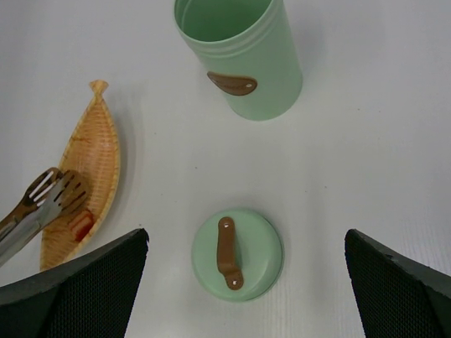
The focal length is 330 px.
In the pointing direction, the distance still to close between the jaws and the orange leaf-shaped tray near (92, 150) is 27.1 cm.
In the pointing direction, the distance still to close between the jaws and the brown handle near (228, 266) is 8.0 cm.
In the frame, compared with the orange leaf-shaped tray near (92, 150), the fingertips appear lower.
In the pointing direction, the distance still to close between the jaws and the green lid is 10.1 cm.
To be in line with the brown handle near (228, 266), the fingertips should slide 2.0 cm left.
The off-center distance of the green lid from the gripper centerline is 1.1 cm right.
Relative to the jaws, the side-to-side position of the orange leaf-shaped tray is 22.8 cm left.
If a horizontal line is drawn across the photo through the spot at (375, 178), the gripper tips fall below it.
